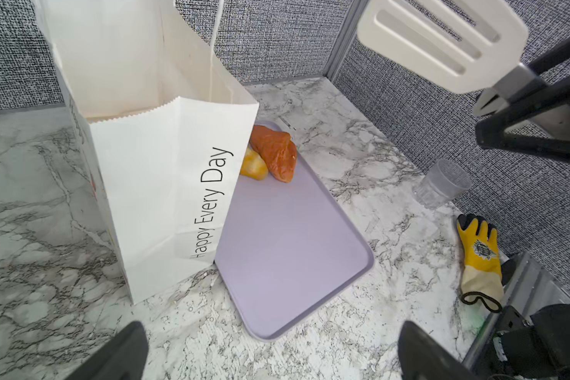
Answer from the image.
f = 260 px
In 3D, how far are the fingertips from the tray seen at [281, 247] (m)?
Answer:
about 0.340 meters
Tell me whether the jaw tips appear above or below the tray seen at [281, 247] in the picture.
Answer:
below
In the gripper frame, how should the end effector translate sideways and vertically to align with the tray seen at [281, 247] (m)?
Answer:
0.023 meters right / 0.188 meters down
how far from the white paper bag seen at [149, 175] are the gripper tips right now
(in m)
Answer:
about 0.137 meters
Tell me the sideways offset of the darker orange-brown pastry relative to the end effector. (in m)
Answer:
0.017 meters right
